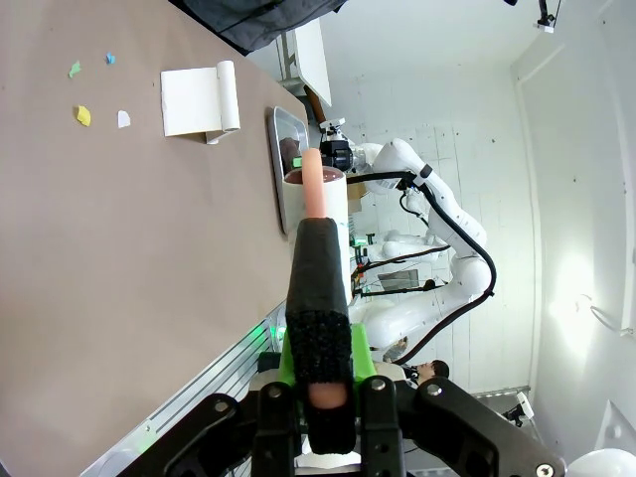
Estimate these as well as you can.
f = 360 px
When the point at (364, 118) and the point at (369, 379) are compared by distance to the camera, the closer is the point at (369, 379).
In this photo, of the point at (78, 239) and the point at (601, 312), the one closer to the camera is the point at (78, 239).
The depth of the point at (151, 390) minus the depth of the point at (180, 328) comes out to -78 mm.
